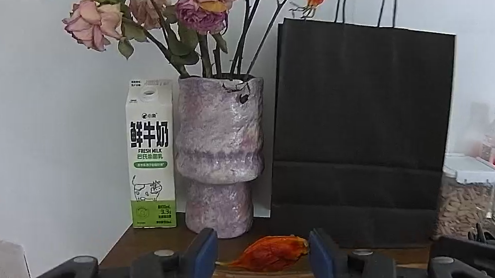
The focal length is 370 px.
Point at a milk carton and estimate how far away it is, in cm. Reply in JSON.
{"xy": [151, 156], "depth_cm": 54.9}
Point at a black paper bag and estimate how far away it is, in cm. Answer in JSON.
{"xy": [362, 132], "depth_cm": 51.6}
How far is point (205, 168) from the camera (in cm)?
51.9
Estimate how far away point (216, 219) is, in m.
0.552
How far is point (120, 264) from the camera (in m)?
0.465
